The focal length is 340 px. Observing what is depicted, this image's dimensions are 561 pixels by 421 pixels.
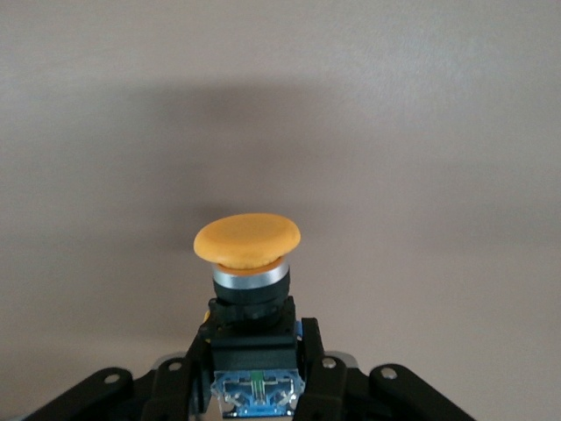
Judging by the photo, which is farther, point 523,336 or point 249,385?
point 523,336

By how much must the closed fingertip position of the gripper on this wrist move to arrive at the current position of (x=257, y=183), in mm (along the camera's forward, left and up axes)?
(131, 11, 84)

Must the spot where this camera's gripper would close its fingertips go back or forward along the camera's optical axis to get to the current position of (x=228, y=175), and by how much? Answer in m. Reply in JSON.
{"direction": "forward", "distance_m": 0.130}

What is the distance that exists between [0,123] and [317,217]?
0.29 m

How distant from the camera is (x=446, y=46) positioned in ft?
0.81

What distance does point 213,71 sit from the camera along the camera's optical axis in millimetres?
266

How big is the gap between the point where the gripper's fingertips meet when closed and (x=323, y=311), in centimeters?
18.1

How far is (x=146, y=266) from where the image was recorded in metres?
0.33

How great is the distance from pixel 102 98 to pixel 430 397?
305mm

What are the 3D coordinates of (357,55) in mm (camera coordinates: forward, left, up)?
(254, -56, 117)

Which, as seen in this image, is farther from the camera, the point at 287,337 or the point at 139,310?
the point at 139,310

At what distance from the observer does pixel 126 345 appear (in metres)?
0.37

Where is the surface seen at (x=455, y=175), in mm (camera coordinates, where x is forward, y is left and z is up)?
(278, -142, 30)

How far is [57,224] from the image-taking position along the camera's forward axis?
1.066ft

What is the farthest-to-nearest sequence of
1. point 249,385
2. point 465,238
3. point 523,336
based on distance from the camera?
1. point 523,336
2. point 465,238
3. point 249,385

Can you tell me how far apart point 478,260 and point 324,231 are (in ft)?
0.46

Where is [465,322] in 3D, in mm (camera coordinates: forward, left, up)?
(323, -176, -106)

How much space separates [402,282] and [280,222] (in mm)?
211

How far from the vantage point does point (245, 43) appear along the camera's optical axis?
0.844 feet

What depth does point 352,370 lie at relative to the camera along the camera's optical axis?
4.72 inches

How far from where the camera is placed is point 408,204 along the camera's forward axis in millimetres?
289

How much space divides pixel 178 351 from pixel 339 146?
0.27 m

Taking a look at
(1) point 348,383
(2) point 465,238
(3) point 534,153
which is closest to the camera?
(1) point 348,383

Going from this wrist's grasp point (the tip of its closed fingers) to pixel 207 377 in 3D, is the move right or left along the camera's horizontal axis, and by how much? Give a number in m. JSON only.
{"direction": "left", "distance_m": 0.018}

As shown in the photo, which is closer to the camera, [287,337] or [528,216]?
[287,337]

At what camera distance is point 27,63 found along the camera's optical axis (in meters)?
0.28

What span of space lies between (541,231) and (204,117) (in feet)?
0.99
